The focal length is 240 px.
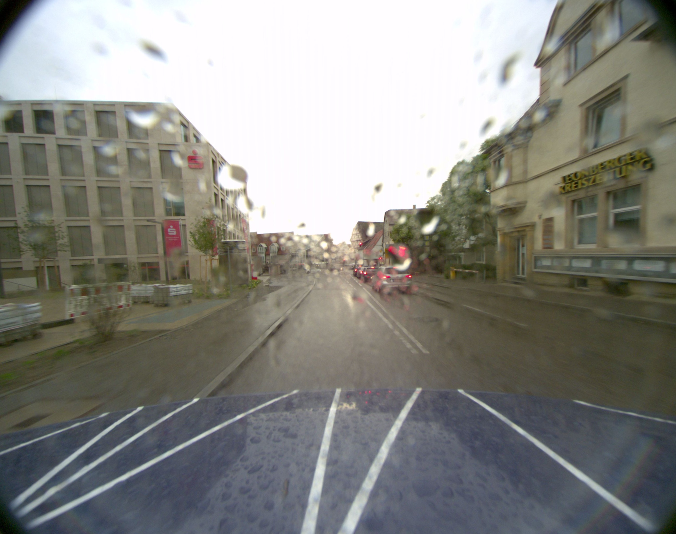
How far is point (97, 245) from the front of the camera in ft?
75.7

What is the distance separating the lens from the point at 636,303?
733 cm

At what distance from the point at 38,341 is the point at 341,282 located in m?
19.2

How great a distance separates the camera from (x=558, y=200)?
10.0 meters

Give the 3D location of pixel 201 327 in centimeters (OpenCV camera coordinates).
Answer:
(-390, 164, 671)

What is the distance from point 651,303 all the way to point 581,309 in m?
2.02

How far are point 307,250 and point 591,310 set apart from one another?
68514 mm

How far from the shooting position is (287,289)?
58.4 ft

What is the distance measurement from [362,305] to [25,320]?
9.07 m

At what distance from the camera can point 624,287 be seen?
311 inches

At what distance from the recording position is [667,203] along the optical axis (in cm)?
665

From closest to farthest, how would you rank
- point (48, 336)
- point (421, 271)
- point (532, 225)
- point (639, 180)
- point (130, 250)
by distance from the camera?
1. point (48, 336)
2. point (639, 180)
3. point (532, 225)
4. point (130, 250)
5. point (421, 271)

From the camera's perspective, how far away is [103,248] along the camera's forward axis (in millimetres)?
23212

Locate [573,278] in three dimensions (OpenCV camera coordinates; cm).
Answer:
(935, 33, 949)

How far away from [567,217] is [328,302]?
34.4 ft

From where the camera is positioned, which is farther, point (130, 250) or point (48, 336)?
point (130, 250)

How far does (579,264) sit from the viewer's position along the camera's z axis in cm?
920

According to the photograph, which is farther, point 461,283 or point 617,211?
point 461,283

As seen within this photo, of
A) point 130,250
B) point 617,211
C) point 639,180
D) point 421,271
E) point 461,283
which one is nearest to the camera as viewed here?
point 639,180

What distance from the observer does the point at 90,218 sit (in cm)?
2281

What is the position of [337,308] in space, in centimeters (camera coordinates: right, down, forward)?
(-8, 151, 915)

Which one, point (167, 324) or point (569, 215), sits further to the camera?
point (569, 215)

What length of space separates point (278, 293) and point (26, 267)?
25896 millimetres
